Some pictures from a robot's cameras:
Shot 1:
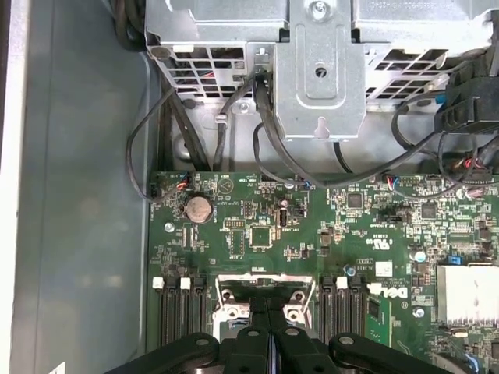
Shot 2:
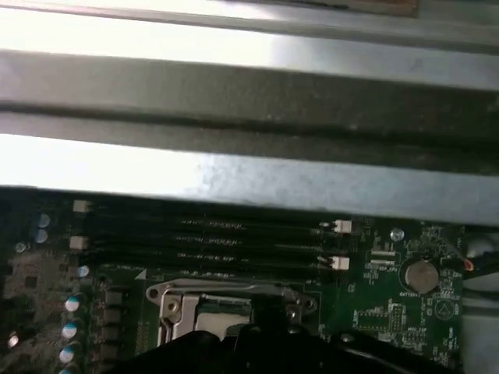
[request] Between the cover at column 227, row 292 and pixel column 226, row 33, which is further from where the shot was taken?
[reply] Pixel column 226, row 33.
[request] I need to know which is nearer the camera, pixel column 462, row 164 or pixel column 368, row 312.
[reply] Pixel column 462, row 164.
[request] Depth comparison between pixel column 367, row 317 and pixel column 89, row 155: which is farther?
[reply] Pixel column 367, row 317.
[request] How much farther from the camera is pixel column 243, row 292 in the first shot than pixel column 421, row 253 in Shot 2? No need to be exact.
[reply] 5cm.
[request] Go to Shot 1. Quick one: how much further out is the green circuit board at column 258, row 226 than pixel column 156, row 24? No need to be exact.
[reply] 7cm.
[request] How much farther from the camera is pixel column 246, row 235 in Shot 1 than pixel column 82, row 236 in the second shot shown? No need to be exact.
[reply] 7cm.
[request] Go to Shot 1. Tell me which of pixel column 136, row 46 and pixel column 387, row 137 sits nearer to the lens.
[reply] Pixel column 136, row 46.
